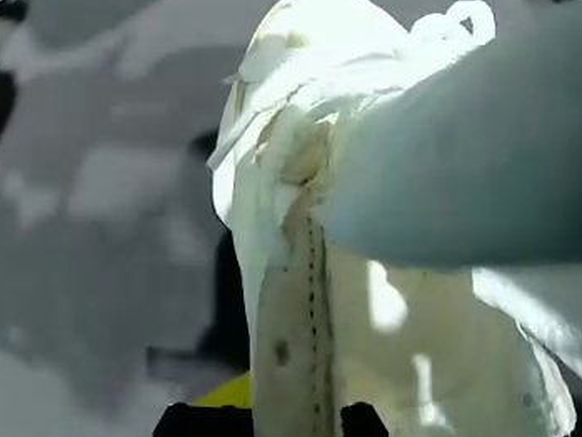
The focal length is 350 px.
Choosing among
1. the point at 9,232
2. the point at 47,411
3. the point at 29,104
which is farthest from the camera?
the point at 29,104

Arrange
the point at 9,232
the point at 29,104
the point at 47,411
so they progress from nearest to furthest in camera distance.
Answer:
the point at 47,411 → the point at 9,232 → the point at 29,104

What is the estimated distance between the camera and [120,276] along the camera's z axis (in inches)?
6.65

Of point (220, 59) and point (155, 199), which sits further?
point (220, 59)

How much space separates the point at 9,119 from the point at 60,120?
6.4 cm

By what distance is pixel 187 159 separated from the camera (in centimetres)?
18.5

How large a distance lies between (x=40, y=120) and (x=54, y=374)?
0.171 meters

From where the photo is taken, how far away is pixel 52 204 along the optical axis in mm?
181

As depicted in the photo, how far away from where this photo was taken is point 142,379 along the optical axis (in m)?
0.155

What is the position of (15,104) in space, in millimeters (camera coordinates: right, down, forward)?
(-215, -95, 205)

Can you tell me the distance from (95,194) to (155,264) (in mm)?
59

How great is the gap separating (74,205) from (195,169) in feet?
0.259

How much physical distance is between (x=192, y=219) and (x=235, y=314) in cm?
5.3

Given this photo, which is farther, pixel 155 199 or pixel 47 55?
pixel 47 55

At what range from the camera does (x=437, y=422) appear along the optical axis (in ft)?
0.462

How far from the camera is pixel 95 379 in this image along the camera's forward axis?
0.155 meters

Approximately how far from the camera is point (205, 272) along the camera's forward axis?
169 millimetres

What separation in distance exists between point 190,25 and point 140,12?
0.172 feet

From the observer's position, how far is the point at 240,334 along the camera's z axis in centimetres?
16.0

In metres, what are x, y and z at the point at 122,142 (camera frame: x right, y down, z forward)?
(-0.099, -0.046, 0.189)

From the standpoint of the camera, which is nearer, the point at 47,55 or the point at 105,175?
the point at 105,175

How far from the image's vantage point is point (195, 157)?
0.185 meters

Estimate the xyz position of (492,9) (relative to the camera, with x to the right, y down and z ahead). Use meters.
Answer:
(0.165, -0.175, 0.217)
